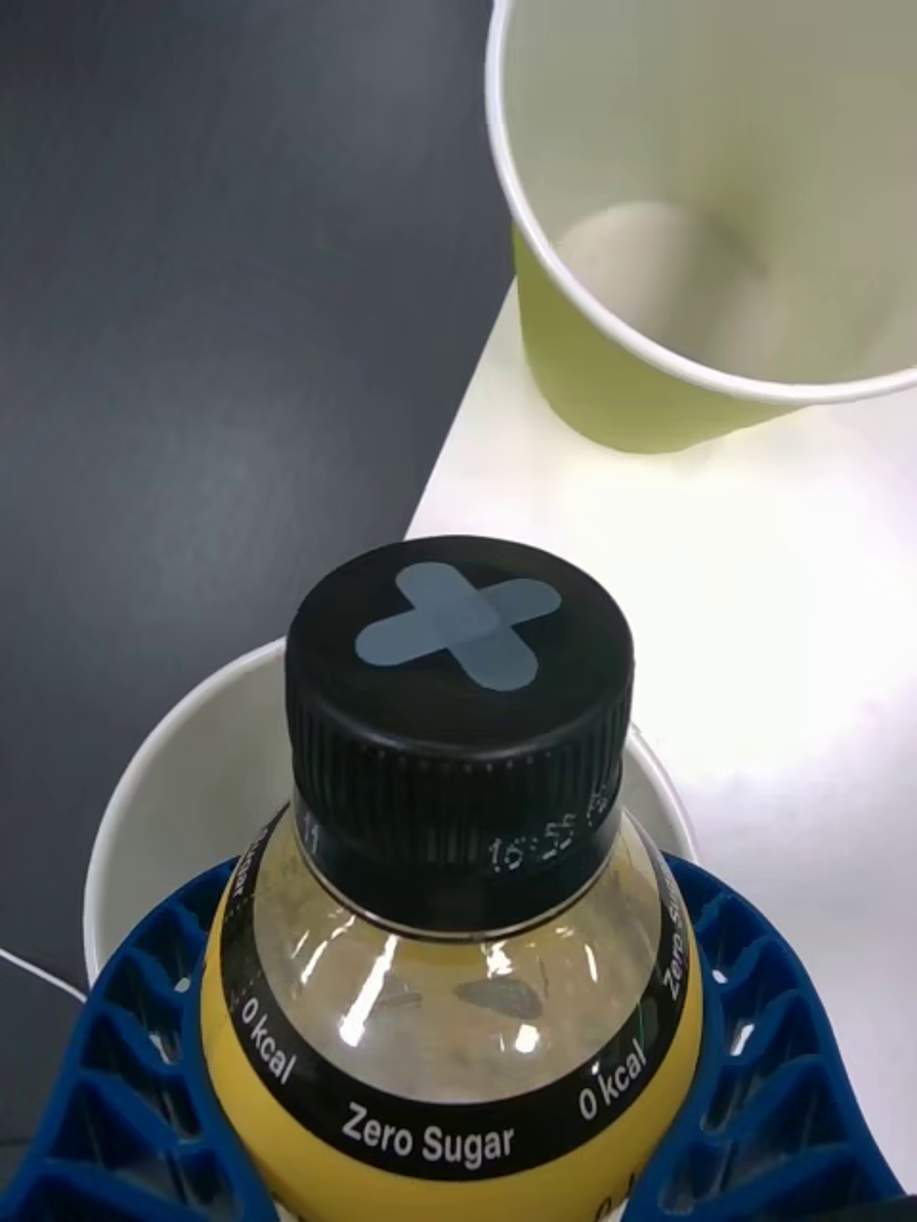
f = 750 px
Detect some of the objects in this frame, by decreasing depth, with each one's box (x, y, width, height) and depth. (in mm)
1. white paper cup: [487, 0, 430, 451], 443 mm
2. white paper cup: [84, 642, 613, 339], 302 mm

